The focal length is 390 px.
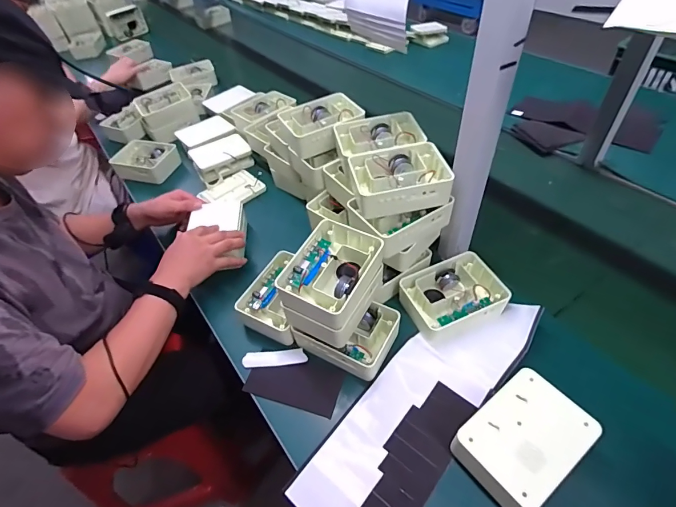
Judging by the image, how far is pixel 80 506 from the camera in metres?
1.183

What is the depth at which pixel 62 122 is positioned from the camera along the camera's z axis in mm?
640

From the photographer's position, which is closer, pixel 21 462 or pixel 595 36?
pixel 595 36

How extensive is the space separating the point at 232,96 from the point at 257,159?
0.969ft

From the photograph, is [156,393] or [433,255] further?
[156,393]

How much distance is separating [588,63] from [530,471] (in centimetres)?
88.7

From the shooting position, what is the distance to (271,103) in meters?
1.009

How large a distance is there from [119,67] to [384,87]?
939 millimetres

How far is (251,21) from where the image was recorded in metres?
1.756

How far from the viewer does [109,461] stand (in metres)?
0.809

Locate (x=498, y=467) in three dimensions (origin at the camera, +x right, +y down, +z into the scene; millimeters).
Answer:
(177, 237, 441)

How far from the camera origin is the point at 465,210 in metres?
0.629

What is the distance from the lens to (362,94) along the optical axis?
1.616 meters

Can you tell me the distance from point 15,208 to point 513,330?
0.775 meters

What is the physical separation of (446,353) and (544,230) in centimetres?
36.2

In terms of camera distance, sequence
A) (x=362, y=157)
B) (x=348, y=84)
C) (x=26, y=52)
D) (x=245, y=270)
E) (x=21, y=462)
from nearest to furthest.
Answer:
(x=26, y=52), (x=362, y=157), (x=245, y=270), (x=21, y=462), (x=348, y=84)

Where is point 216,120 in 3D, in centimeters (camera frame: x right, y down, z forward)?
(-33.3, -36.4, 105.7)

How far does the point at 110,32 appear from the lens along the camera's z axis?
1.626 metres

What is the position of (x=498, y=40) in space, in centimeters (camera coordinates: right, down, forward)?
(17.9, -23.9, 44.6)

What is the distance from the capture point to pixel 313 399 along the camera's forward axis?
563 millimetres

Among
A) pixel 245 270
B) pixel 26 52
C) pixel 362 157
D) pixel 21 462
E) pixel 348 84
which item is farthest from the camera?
pixel 348 84

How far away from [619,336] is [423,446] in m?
0.345

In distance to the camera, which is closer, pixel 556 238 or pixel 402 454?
pixel 402 454
